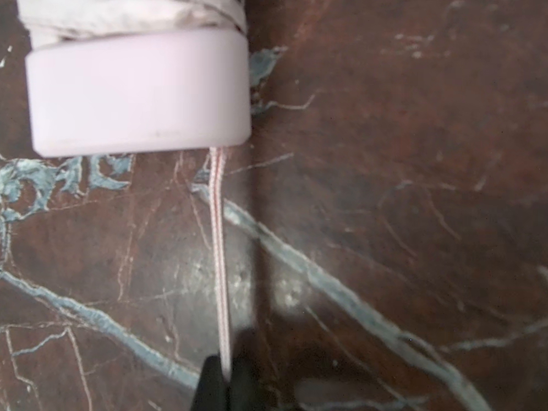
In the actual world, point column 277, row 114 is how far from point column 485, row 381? approximately 6.8 cm
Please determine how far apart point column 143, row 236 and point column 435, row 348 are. approximately 7.9 cm
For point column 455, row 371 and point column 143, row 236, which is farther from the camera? point column 143, row 236
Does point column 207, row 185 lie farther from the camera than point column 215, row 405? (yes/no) yes
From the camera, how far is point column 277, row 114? approximately 9.2 cm
